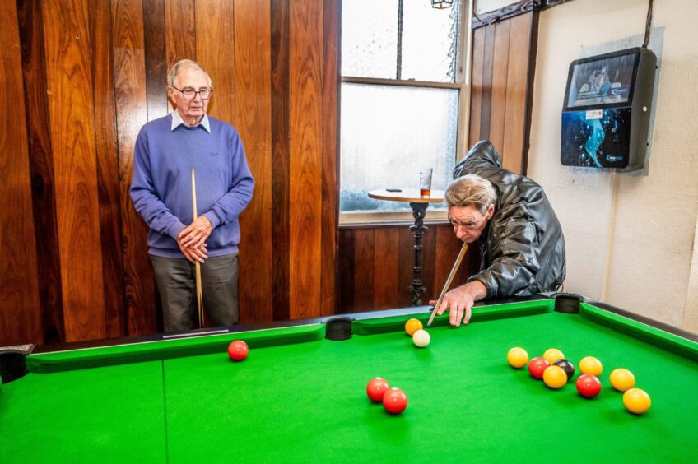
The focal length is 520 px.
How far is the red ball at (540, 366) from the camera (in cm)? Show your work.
Edges: (543, 357), (532, 377)
Physical size ≈ 5.6 cm
Size in pixels = sqrt((543 - 532)^2 + (377 - 357)^2) = 23 px
Depth = focal length * physical size / size in pixels = 520 * 5.6 / 23 = 126.6 cm
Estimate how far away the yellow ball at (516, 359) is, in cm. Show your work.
Edges: (506, 357), (529, 357)
Physical size ≈ 5.8 cm
Size in pixels = 529 - 506 = 23 px
Depth = focal length * physical size / size in pixels = 520 * 5.8 / 23 = 131.1 cm
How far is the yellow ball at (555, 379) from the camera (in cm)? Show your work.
Edges: (542, 377), (567, 377)
Physical size ≈ 5.7 cm
Size in pixels = 567 - 542 = 25 px
Depth = focal length * physical size / size in pixels = 520 * 5.7 / 25 = 118.6 cm
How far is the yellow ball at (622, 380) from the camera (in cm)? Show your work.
Edges: (609, 380), (635, 380)
Physical size ≈ 6.1 cm
Size in pixels = 635 - 609 = 26 px
Depth = focal length * physical size / size in pixels = 520 * 6.1 / 26 = 122.0 cm
